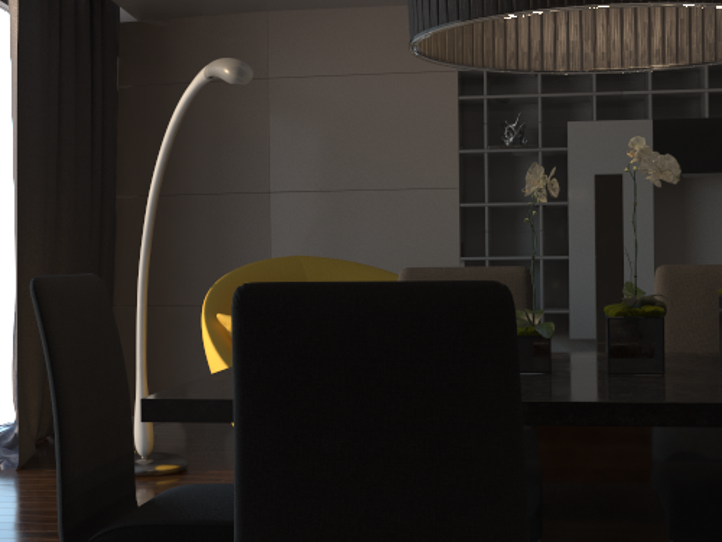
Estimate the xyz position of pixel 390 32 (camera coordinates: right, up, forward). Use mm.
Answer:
(179, 1434, 7637)

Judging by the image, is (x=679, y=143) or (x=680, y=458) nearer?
(x=680, y=458)

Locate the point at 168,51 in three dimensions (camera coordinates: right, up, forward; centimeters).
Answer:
(-121, 138, 796)

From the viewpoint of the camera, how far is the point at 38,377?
629cm

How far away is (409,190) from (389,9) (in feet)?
3.59

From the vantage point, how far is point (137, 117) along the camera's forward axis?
8.03m

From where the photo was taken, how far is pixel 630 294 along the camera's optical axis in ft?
8.41

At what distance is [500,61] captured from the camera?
2.78m

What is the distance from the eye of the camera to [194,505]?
261cm

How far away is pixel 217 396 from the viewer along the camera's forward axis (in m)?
2.17

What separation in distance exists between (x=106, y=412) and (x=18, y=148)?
3829 millimetres

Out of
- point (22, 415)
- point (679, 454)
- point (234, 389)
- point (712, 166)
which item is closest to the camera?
point (234, 389)

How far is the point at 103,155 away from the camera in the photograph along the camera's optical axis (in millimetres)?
7706

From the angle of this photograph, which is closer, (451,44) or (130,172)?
(451,44)

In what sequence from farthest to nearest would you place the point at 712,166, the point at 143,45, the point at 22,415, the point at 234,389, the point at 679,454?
the point at 143,45 → the point at 712,166 → the point at 22,415 → the point at 679,454 → the point at 234,389

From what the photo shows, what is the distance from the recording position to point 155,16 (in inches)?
310

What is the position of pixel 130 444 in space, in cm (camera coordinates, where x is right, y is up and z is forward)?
(-52, -39, 285)

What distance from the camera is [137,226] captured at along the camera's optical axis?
8036mm

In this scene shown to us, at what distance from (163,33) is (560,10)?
610 cm

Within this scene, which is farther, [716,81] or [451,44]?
[716,81]

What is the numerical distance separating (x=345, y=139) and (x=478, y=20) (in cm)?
546

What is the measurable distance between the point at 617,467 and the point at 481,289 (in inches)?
39.6

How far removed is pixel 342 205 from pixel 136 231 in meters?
1.37
